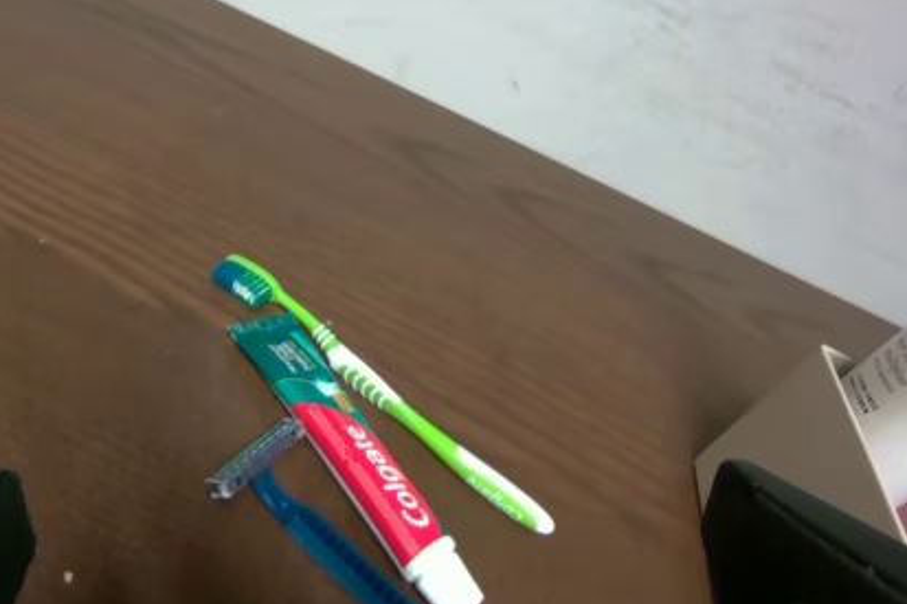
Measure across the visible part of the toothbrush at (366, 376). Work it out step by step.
Real span: about 18.5 cm
Edge pixels: (222, 261), (553, 526)
Span in pixels = sqrt((553 - 222)^2 + (526 - 261)^2) = 424 px
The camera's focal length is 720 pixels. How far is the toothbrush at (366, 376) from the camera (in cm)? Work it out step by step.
Distance from the camera = focal length * real span / span in pixels = 720 * 18.5 / 424 = 31.4 cm
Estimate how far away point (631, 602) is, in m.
0.285
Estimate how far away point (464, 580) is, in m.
0.246
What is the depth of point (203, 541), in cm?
24.0
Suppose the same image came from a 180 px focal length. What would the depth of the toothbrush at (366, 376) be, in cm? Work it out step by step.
Distance from the camera = focal length * real span / span in pixels = 180 * 18.5 / 424 = 7.9 cm
